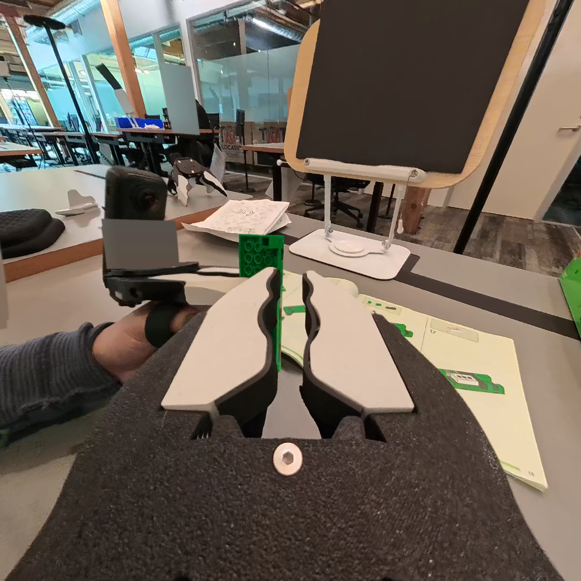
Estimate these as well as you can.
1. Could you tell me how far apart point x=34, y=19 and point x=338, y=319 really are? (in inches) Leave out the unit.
200.5
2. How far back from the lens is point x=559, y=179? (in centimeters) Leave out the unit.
254.3
